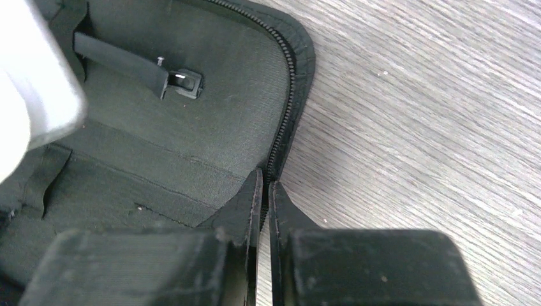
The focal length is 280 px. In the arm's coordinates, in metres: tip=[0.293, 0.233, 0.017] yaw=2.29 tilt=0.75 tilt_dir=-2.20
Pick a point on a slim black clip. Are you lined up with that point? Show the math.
Slim black clip: pixel (124, 62)
Where the gripper would land if it went straight down: (266, 184)
Offset right in the image ≈ -0.075 m
Offset up in the image ≈ 0.064 m
Image right, in the arm's axes = (cos(yaw), sin(yaw)) = (cos(2.29), sin(2.29)) = (-0.659, 0.752)
Image up, in the arm's axes = (-sin(yaw), cos(yaw)) = (-0.752, -0.659)
Move = offset right × image right + offset up × image up = -0.075 × (-0.659, 0.752) + 0.064 × (-0.752, -0.659) = (0.001, -0.099) m
Target = tip + move = (0.293, 0.233) + (0.001, -0.099) = (0.294, 0.134) m
Distance to move = √(0.001² + (-0.099)²) = 0.099 m
Lined up (within 0.02 m)? 0.099 ≥ 0.02, so no
